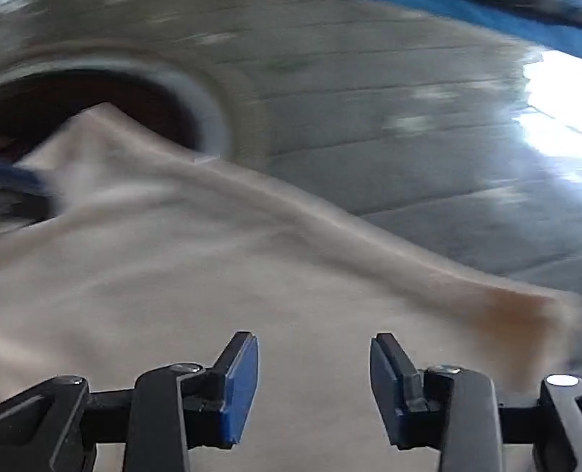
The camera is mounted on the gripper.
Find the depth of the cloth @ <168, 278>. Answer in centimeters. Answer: 22.2 centimeters
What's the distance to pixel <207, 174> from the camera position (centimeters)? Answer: 27.4 centimeters
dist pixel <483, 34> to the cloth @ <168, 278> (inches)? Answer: 13.7 inches
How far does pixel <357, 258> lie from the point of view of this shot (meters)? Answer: 0.230 meters
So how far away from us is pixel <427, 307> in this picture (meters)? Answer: 0.211 meters
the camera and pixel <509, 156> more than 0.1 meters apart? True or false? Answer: true
